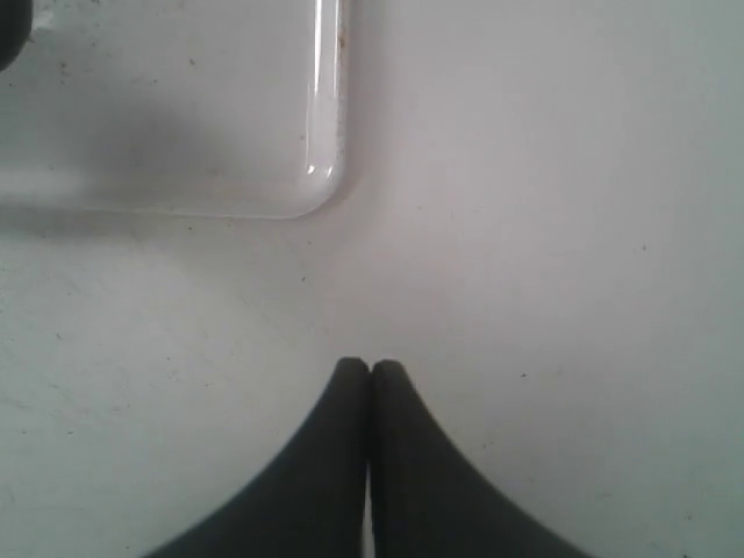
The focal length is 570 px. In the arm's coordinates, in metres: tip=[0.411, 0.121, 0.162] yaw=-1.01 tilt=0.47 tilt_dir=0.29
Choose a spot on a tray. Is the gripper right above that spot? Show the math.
Tray: at (190, 107)
Spot straight below the gripper: (317, 349)
Gap right in the image: about -0.064 m
Gap up in the image: about 0.115 m
Image right, in the arm's axes = (cos(yaw), sin(yaw)) = (cos(-1.01), sin(-1.01)) = (0.532, -0.847)
Image up, in the arm's axes = (-sin(yaw), cos(yaw)) = (0.847, 0.532)
Move = gap right * image right + gap up * image up = -0.064 * (0.532, -0.847) + 0.115 * (0.847, 0.532) = (0.063, 0.115) m
Goal = tip + move = (0.411, 0.121) + (0.063, 0.115) = (0.474, 0.236) m
Length of the move = sqrt(0.063^2 + 0.115^2) = 0.131 m
Lined up (within 0.02 m)? 0.131 >= 0.02, so no
